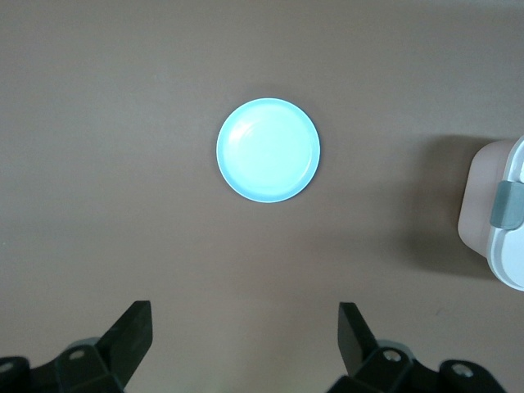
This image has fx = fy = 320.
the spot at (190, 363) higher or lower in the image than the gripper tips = lower
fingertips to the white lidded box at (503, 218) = 42.8 cm
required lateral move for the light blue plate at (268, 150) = right
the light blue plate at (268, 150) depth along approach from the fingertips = 42.7 cm
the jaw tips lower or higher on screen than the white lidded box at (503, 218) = lower
